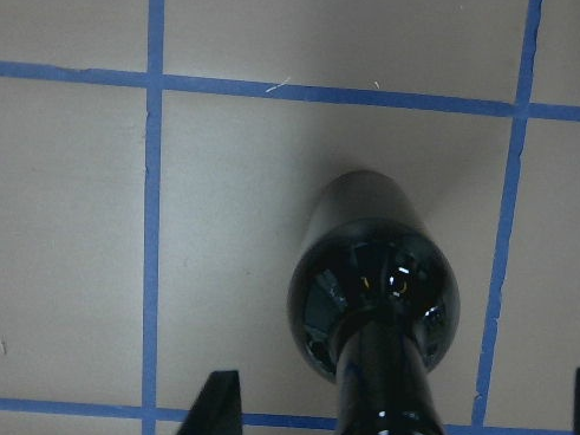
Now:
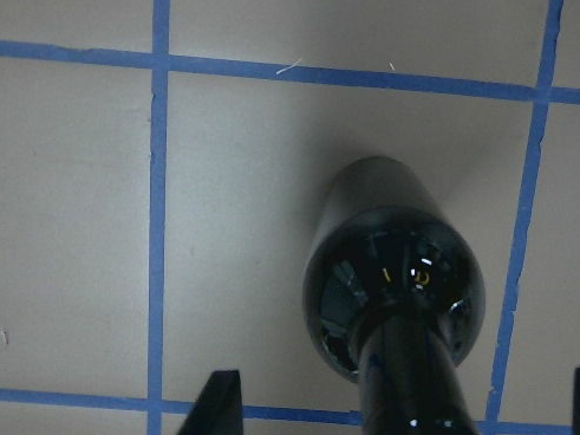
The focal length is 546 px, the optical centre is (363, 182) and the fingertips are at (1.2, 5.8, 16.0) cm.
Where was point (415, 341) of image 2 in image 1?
[389, 344]
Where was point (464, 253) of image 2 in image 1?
[440, 263]
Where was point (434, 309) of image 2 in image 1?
[409, 314]
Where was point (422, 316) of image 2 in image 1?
[397, 321]
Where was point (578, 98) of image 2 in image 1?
[555, 114]
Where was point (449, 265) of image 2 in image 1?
[425, 274]
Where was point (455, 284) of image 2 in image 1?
[430, 291]
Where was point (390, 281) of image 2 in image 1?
[369, 289]
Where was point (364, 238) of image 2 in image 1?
[345, 248]
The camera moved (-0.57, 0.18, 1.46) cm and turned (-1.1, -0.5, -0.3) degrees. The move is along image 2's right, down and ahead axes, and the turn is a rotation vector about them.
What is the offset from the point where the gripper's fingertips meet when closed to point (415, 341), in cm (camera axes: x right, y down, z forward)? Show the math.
Match in image 1: (389, 344)
Lens distortion: small
Without the rotation = (389, 344) rotated by (1.1, 0.5, 0.3) degrees = (393, 333)
Shift in x = 393 - 415 = -22 px
Pixels from centre = 393 - 363 = 30 px
Depth = (focal length · move right - pixels from centre · move ahead) / shift = (546 · (-0.57) - 30 · 1.46) / (-22) = (-311.22 - 43.8) / (-22) = -355.02 / (-22) = 16.1 cm
Right of the camera = (x - centre x) · depth / focal length = (415 - 363) · 16.1 / 546 = 1.5 cm
Down from the camera = (y - centre y) · depth / focal length = (341 - 182) · 16.1 / 546 = 4.7 cm
Offset = (right, down, depth) - fingertips = (1.5, 4.7, 16.1) - (1.2, 5.8, 16.0) = (0.3, -1.1, 0.1) cm
Would closing now pinch that exact spot? maybe
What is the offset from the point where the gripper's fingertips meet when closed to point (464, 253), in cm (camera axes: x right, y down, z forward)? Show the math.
Match in image 1: (440, 263)
Lens distortion: small
Without the rotation = (440, 263) rotated by (1.1, 0.5, 0.3) degrees = (444, 253)
Shift in x = 444 - 464 = -20 px
Pixels from centre = 444 - 363 = 81 px
Depth = (focal length · move right - pixels from centre · move ahead) / shift = (546 · (-0.57) - 81 · 1.46) / (-20) = (-311.22 - 118.26) / (-20) = -429.48 / (-20) = 21.5 cm
Right of the camera = (x - centre x) · depth / focal length = (464 - 363) · 21.5 / 546 = 4.0 cm
Down from the camera = (y - centre y) · depth / focal length = (253 - 182) · 21.5 / 546 = 2.8 cm
Offset = (right, down, depth) - fingertips = (4.0, 2.8, 21.5) - (1.2, 5.8, 16.0) = (2.8, -3.0, 5.5) cm
Would closing now pinch that exact spot? no
